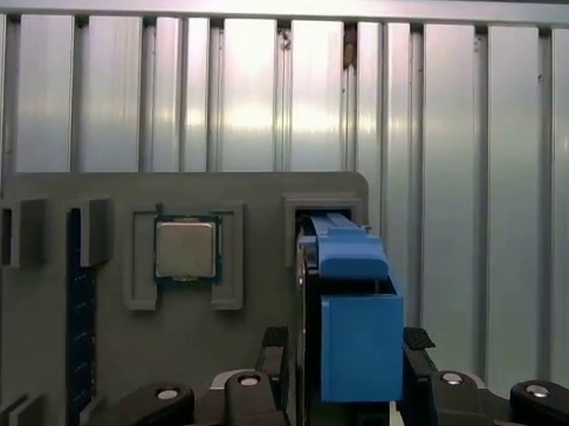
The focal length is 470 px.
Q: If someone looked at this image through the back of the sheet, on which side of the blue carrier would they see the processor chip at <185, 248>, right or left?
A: Right
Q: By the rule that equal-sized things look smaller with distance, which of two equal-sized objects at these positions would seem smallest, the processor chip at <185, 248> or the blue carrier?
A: The processor chip
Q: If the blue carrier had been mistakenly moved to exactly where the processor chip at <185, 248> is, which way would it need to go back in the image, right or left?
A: Right
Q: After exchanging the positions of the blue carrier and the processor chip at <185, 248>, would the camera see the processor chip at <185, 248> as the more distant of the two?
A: No
